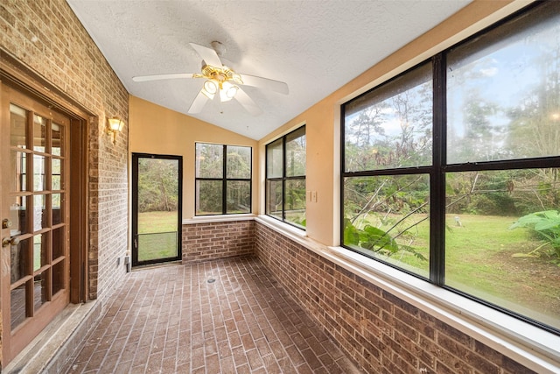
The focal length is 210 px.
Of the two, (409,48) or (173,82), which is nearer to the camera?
(409,48)

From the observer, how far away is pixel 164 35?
1.89 m

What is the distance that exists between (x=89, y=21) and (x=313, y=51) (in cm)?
211

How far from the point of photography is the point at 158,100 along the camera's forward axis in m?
3.48

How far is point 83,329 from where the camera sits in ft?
6.53

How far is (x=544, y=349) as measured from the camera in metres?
0.89

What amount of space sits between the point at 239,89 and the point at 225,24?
1.50 ft

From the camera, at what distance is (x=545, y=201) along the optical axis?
38.7 inches

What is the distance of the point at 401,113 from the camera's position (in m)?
1.66

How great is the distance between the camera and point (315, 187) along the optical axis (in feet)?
8.27

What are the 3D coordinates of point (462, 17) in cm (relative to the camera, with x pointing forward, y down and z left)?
(118, -97, -104)

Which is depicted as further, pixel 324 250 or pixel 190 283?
pixel 190 283

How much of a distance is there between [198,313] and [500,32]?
3.44 meters

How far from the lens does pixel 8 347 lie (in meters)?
1.42

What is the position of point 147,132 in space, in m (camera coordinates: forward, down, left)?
(3.62, -0.95, 2.33)

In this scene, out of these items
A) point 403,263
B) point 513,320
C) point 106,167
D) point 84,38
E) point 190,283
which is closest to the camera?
point 513,320

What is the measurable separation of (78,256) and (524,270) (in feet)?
11.9

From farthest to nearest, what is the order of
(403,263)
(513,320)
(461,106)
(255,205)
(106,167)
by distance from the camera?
(255,205)
(106,167)
(403,263)
(461,106)
(513,320)

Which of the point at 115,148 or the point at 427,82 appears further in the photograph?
the point at 115,148

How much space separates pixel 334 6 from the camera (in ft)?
4.16

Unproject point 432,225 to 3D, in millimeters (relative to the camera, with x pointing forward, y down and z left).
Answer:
(1402, 262, -1040)

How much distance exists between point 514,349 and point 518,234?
21.4 inches

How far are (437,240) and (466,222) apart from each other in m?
0.21
